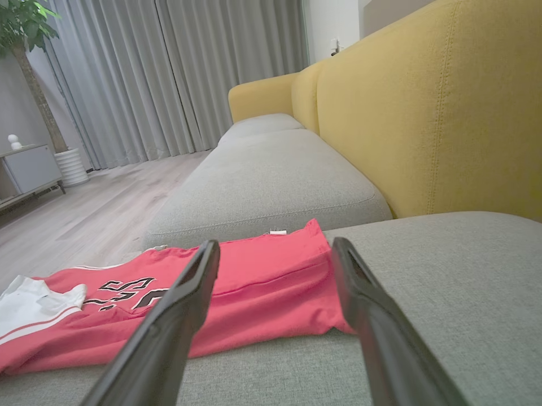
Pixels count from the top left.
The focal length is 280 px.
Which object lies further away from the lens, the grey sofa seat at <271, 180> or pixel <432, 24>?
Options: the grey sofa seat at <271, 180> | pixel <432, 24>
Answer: the grey sofa seat at <271, 180>
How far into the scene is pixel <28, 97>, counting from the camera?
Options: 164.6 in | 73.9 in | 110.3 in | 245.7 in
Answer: 110.3 in
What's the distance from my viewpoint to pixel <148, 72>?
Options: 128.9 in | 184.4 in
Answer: 128.9 in
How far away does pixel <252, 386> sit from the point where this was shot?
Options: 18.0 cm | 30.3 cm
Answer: 18.0 cm
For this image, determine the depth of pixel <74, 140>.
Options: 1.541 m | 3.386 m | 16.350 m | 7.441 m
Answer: 3.386 m
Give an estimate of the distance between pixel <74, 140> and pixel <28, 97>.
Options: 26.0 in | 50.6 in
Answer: 26.0 in
